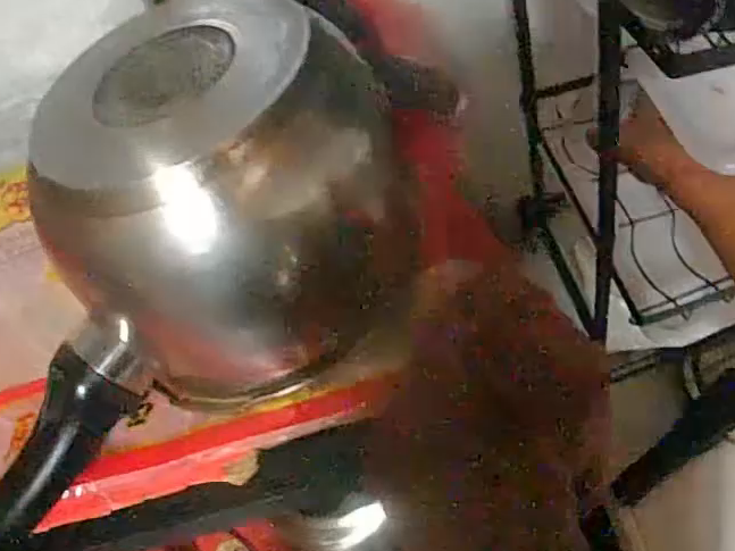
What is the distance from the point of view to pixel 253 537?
0.642m

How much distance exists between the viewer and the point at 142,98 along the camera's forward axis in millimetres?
278

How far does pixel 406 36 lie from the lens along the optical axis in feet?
1.868

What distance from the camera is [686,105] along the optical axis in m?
0.328

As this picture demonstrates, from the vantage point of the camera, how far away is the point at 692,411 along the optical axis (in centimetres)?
64.8

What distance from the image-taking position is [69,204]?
274 mm

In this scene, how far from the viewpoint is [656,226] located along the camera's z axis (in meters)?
0.523

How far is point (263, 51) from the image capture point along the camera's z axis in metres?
0.277

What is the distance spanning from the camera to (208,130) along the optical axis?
264 mm
